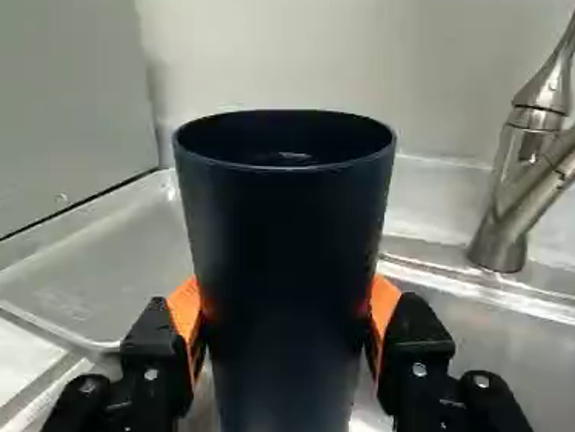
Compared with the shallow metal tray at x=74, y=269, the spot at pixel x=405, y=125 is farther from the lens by 0.090 m.
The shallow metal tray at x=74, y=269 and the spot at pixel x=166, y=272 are 0.101 m apart.
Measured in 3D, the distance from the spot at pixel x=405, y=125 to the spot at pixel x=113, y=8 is 0.393 m.
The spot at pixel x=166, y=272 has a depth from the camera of 0.384 m.
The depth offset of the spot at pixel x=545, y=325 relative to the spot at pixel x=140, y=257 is -0.062 m.
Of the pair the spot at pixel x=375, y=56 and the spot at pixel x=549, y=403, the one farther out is the spot at pixel x=375, y=56.
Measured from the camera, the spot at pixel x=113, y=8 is 0.444 m away.
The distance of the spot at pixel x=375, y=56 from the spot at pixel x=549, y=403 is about 0.423 m.
